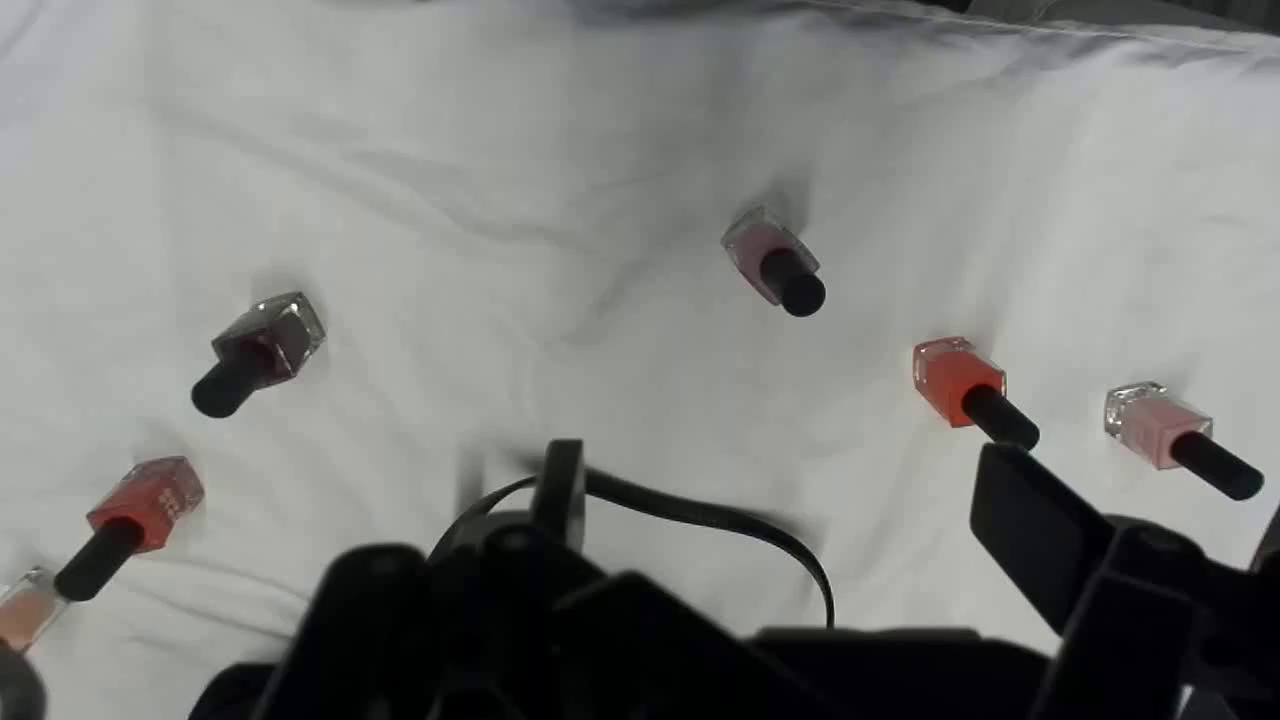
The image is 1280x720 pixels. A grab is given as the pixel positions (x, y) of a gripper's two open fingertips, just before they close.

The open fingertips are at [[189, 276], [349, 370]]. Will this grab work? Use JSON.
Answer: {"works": false, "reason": "slips"}

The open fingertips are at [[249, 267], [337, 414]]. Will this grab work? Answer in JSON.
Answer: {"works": false, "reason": "slips"}

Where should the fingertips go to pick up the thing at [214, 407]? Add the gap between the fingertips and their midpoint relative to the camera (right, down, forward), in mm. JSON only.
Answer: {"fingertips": [[201, 324], [297, 398]], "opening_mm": 47, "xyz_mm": [-163, -1, 304]}

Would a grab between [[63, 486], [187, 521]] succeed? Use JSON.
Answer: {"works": false, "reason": "misses"}

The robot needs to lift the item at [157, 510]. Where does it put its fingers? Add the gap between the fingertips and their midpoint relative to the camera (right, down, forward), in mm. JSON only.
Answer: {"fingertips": [[47, 509], [184, 566]], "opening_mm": 61, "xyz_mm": [-238, 79, 333]}

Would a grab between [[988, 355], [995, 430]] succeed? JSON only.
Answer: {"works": true}

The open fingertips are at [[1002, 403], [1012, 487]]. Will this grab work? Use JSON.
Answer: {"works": false, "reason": "finger_hits_object"}

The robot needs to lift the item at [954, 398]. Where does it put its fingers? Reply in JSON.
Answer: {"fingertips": [[924, 435], [1030, 369]]}

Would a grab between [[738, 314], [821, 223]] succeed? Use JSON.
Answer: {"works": true}

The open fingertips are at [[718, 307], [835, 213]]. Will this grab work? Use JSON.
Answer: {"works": true}

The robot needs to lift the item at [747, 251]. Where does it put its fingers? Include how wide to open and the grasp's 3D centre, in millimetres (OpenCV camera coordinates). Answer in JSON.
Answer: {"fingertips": [[721, 236], [838, 305]], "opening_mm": 60, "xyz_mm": [57, -39, 303]}

